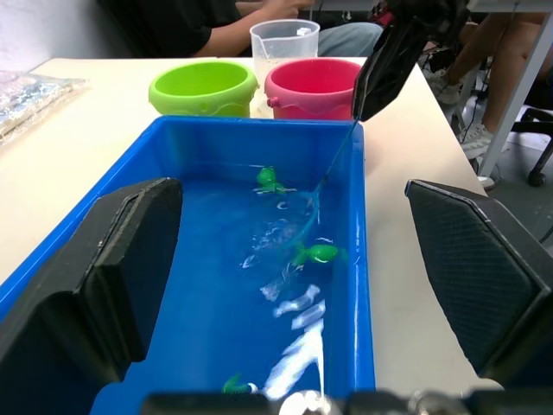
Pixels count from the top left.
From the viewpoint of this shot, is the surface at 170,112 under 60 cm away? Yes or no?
Yes
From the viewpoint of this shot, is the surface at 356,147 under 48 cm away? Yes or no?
Yes
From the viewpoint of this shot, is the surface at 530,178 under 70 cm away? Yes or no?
No
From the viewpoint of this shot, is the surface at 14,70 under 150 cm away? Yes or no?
Yes
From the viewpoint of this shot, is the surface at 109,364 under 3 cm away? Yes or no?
No
